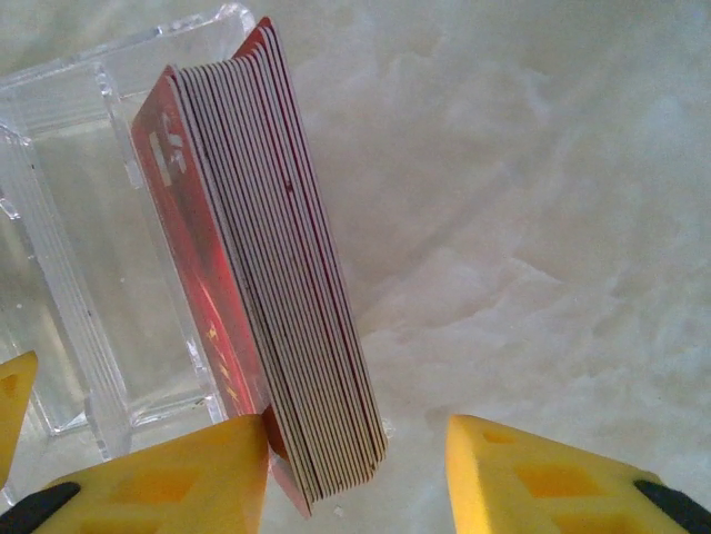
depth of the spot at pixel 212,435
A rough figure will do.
Around 8 cm.
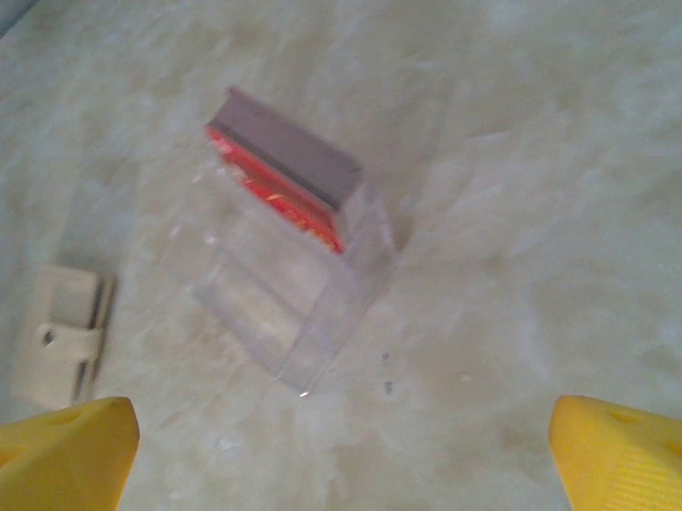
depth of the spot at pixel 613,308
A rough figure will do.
Around 18 cm.
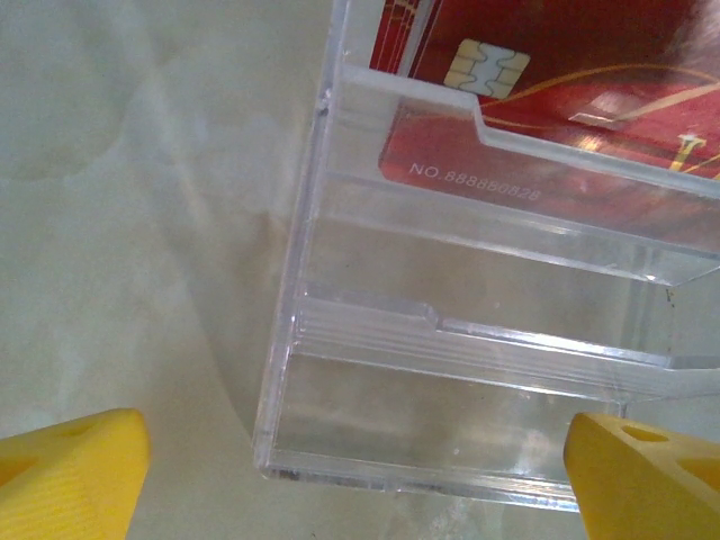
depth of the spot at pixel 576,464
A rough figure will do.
Around 9 cm.
